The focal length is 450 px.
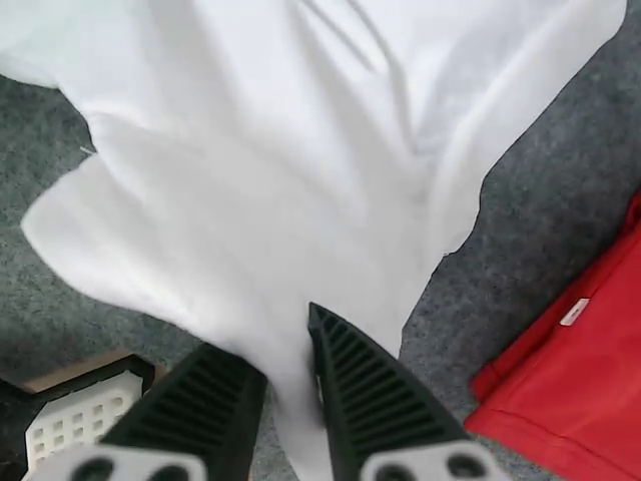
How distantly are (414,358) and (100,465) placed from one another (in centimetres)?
19.4

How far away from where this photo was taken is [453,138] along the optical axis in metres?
0.189

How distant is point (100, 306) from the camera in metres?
0.221

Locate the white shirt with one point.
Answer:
[299,180]

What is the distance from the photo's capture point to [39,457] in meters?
0.223

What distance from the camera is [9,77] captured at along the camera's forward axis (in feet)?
0.603

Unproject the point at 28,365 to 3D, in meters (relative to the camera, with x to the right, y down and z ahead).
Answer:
(-0.152, 0.063, 0.228)

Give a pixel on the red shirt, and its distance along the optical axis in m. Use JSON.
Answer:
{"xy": [572, 371], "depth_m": 0.227}

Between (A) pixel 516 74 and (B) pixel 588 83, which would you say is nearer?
(A) pixel 516 74

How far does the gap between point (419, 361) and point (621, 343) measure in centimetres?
10.0

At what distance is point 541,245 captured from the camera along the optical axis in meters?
0.230

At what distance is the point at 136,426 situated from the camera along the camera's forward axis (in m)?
0.083

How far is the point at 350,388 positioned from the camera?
9.9cm

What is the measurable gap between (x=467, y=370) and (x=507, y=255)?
0.069 meters

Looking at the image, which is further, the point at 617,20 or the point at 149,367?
the point at 149,367

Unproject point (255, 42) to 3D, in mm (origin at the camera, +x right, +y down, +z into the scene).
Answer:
(-28, -74, 169)

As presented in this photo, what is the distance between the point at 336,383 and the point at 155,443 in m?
0.038

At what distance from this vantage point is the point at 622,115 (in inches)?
8.37

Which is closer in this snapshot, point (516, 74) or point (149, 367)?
point (516, 74)
